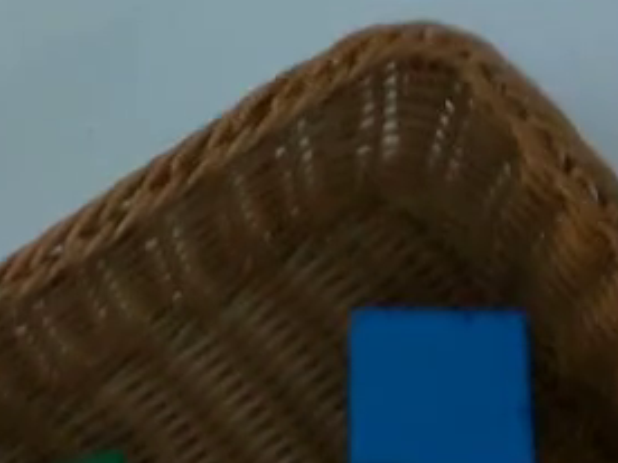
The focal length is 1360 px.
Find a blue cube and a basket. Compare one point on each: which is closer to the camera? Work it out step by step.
Blue cube: pixel (442, 399), depth ≈ 38.2 cm
Basket: pixel (166, 329), depth ≈ 44.8 cm
Depths: 38.2 < 44.8
Answer: blue cube
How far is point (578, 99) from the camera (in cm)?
47.5
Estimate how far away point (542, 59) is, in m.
0.481
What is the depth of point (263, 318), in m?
0.449
